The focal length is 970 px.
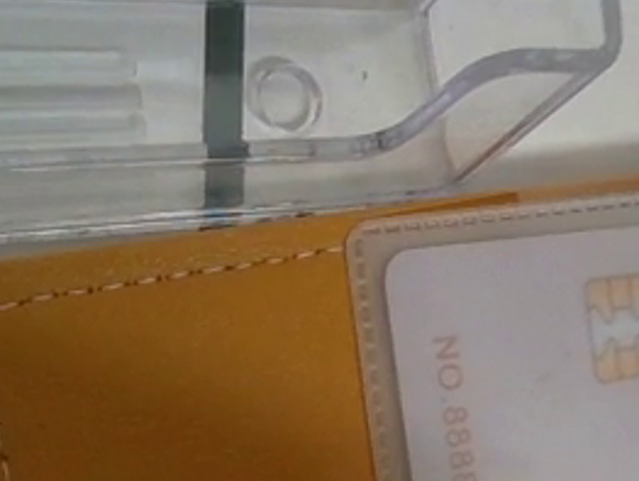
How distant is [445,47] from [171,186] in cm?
3.6

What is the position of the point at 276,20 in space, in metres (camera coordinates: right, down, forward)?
(-0.004, -0.022, 0.104)

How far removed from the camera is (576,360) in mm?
95

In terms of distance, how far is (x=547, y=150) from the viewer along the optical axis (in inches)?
4.50

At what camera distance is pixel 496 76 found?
0.113 metres

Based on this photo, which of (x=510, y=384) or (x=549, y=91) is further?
(x=549, y=91)

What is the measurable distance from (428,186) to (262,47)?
2.2cm

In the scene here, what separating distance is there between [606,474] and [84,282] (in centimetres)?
5.4

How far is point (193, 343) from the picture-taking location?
85 mm

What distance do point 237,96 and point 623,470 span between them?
0.055m

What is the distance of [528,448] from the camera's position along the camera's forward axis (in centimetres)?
9.2

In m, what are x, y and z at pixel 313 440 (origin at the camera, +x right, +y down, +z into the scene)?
(-0.001, 0.018, 0.087)

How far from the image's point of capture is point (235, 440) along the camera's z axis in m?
0.085

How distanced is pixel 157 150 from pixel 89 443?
30 mm

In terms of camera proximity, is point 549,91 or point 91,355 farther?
point 549,91

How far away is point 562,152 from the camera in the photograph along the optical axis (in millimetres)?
115

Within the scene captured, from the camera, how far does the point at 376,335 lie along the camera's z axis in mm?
90

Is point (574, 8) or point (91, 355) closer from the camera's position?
point (91, 355)

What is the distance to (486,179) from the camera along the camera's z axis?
0.110 metres

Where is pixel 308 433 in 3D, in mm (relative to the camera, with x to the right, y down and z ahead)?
(-1, 17, 87)

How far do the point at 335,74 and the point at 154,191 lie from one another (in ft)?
0.076
